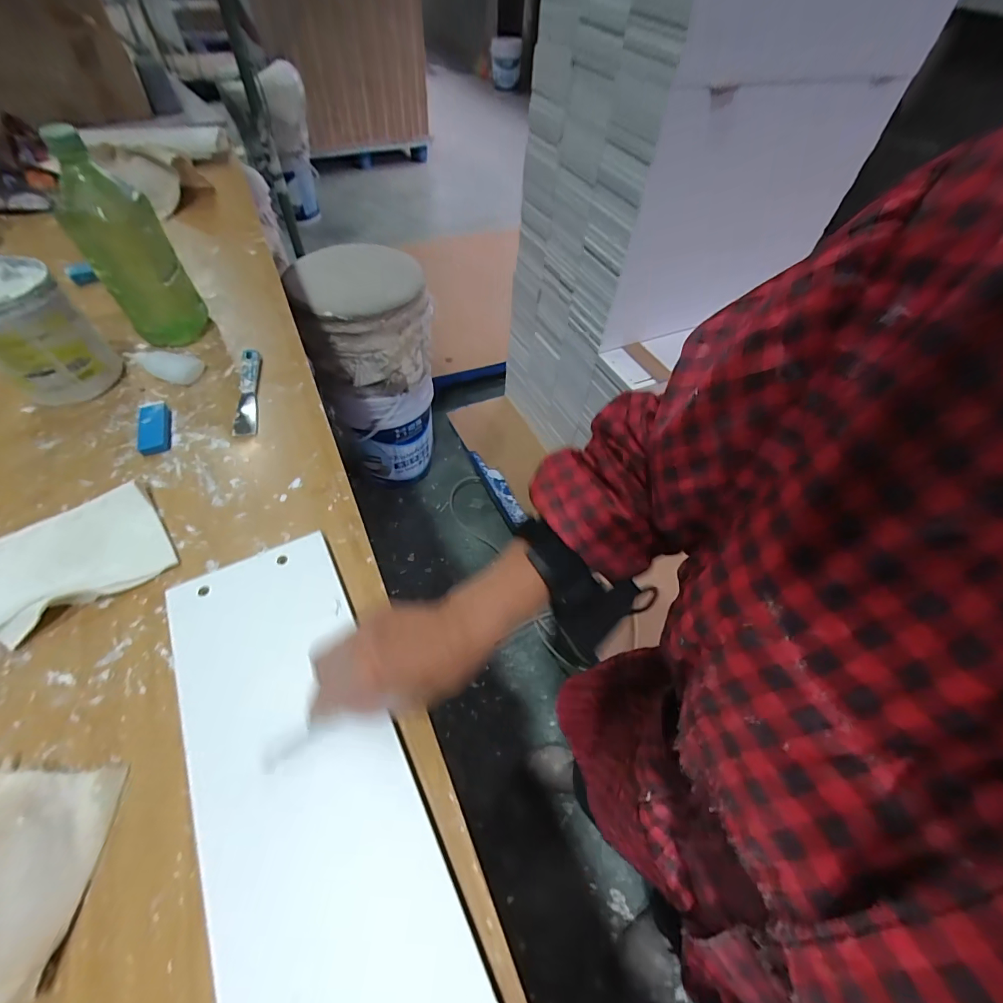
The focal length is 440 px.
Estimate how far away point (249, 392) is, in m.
0.517
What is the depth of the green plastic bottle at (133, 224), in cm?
50.7
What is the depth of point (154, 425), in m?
0.480
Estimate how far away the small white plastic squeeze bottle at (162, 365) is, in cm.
53.9
